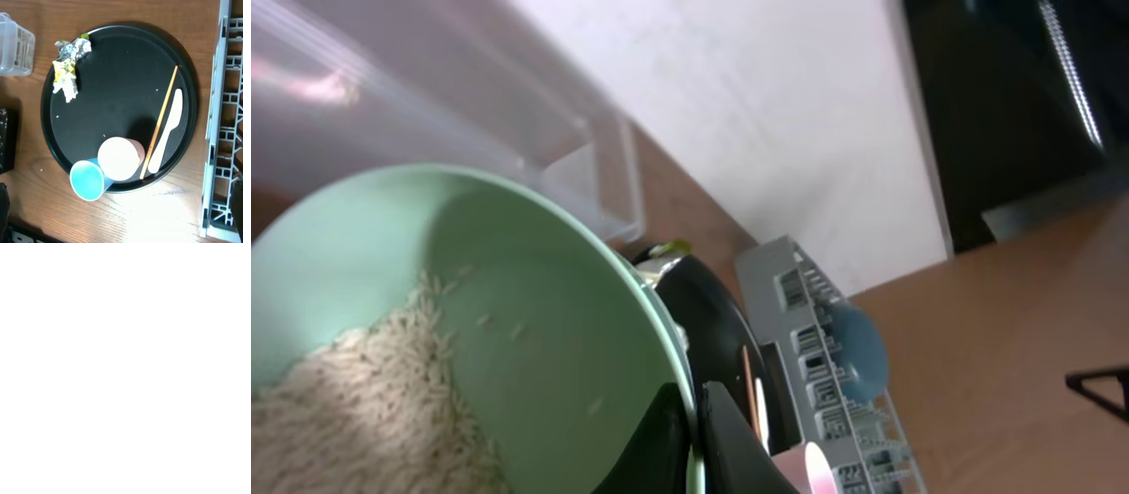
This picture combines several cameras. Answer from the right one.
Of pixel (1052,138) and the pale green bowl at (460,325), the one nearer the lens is the pale green bowl at (460,325).
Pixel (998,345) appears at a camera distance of 40.8 in.
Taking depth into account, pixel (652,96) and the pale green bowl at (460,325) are 21.0 in apart.
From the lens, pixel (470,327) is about 5.0 in away.
